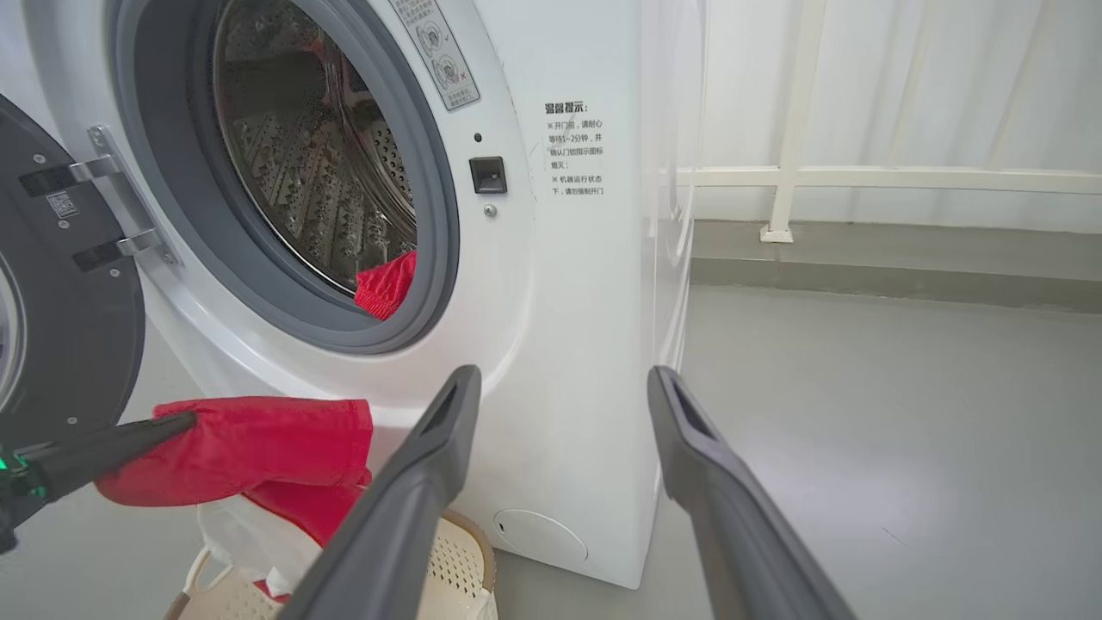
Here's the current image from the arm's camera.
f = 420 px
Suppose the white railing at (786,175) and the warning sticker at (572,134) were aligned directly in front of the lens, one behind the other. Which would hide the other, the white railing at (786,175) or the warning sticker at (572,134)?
the warning sticker
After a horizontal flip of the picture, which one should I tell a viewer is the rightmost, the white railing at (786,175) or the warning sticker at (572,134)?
the warning sticker
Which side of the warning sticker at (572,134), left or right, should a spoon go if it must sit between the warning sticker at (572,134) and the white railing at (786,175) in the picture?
right
